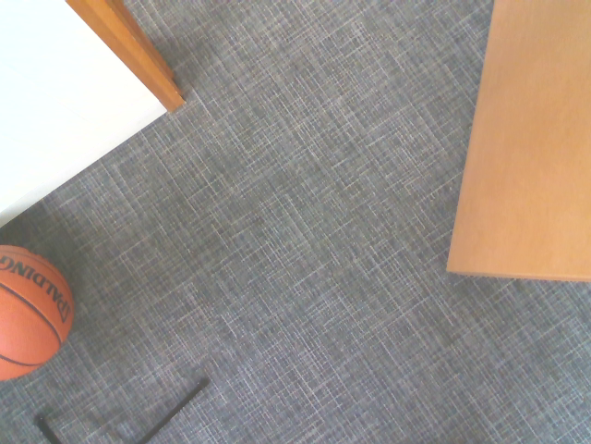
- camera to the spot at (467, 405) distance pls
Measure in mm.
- 1072 mm
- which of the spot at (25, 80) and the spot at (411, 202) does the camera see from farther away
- The spot at (411, 202)
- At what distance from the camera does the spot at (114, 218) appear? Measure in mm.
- 1100 mm
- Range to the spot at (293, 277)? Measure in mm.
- 1089 mm
